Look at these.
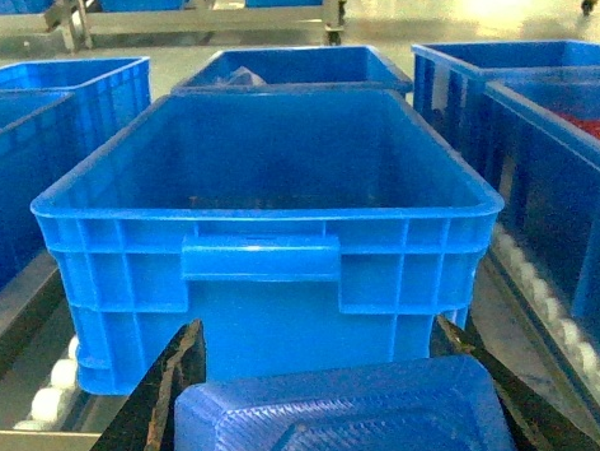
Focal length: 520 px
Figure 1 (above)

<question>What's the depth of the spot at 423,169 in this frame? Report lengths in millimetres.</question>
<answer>501 millimetres.</answer>
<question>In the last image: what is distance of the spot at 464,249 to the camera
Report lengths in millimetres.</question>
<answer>335 millimetres.</answer>
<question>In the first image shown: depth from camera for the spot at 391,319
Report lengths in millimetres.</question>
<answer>362 millimetres.</answer>
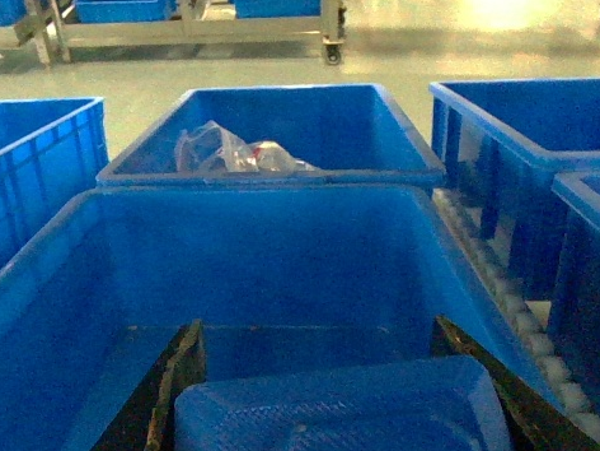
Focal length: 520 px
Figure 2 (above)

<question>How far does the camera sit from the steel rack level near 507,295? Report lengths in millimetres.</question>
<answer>593 millimetres.</answer>
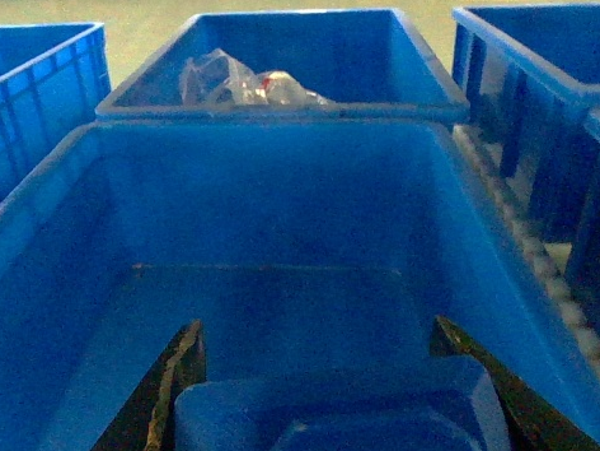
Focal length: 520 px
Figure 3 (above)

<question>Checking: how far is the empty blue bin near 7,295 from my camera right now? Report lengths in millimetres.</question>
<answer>314 millimetres.</answer>
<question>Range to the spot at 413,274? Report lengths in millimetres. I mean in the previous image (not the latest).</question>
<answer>437 millimetres.</answer>
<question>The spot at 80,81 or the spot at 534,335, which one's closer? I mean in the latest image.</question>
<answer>The spot at 534,335.</answer>
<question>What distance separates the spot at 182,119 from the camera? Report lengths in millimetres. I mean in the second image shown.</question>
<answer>806 millimetres.</answer>
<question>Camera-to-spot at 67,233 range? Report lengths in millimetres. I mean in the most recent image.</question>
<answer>395 millimetres.</answer>
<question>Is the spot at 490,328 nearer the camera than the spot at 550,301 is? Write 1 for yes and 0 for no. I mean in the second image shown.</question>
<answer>1</answer>
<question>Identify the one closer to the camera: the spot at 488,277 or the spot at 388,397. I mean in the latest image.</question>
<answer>The spot at 388,397.</answer>
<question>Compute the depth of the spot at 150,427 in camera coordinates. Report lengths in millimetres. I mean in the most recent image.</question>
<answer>67 millimetres.</answer>
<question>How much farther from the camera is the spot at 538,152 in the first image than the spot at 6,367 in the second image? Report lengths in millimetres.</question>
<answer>244 millimetres.</answer>
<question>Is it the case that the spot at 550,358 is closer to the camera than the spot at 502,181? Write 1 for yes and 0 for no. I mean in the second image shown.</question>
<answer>1</answer>
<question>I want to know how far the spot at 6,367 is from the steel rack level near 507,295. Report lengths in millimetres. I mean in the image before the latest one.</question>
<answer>507 millimetres.</answer>
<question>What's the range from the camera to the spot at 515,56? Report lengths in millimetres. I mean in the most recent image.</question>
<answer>583 millimetres.</answer>
